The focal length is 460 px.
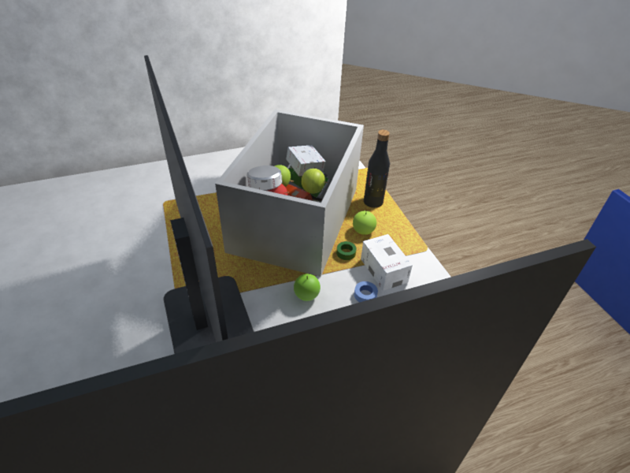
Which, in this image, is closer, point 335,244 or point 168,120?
point 168,120

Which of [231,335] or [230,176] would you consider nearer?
[231,335]

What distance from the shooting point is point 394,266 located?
1.08m

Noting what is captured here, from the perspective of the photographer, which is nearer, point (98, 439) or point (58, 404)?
point (58, 404)

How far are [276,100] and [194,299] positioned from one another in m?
0.84

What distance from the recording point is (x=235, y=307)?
1.04 meters

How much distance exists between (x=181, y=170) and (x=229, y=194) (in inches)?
17.08

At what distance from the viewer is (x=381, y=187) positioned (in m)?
1.29

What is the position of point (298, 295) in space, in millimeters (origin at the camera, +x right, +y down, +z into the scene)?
(-37, 135, 1048)

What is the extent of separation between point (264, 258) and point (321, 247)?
0.17 meters

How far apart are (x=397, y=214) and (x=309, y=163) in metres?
0.30

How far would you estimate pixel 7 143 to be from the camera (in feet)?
4.30

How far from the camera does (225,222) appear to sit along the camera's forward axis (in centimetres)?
110.6

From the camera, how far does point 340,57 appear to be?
1.50m

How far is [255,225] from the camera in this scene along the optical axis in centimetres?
108.1

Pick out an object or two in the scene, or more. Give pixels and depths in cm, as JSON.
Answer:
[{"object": "monitor", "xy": [177, 298], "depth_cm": 105.3}, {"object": "box", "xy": [386, 262], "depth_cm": 108.7}, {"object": "bottle", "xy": [377, 173], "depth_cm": 125.6}]

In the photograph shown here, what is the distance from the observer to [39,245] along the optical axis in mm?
1181

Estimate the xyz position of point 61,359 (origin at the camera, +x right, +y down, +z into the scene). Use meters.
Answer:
(-0.522, 0.254, 0.939)
